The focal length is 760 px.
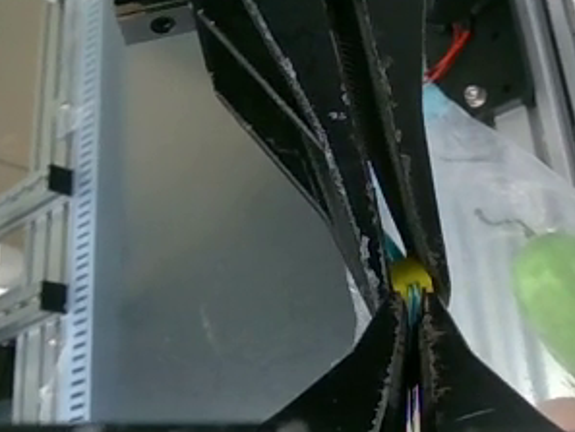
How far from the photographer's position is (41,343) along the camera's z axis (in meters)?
0.766

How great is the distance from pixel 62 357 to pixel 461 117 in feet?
1.478

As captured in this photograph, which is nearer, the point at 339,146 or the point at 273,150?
the point at 339,146

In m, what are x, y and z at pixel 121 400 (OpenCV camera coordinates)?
(-0.138, 0.156, 0.670)

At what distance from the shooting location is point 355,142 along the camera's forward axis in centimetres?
15.4

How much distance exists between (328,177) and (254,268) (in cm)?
43.0

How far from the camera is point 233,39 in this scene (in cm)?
17.7

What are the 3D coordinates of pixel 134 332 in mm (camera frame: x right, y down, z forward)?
(-128, 100, 680)

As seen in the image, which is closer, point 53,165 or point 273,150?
point 273,150

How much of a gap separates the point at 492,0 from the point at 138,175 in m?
0.384

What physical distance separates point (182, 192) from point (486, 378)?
603 millimetres

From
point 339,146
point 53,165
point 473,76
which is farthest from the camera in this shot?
point 53,165

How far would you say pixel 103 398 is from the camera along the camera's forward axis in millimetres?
687

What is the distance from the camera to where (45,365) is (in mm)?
753

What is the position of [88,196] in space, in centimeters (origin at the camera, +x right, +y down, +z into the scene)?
(-18.8, -1.9, 77.1)

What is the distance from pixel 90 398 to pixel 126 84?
0.310m

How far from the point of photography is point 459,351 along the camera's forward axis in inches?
4.18

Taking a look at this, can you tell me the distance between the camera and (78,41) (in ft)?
2.822

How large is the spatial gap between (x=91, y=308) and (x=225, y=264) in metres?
0.170

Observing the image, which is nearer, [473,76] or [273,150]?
[273,150]

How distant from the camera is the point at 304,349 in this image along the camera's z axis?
1.769ft

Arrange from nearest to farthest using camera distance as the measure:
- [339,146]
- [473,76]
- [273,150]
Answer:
1. [339,146]
2. [273,150]
3. [473,76]

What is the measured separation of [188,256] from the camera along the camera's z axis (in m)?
0.656
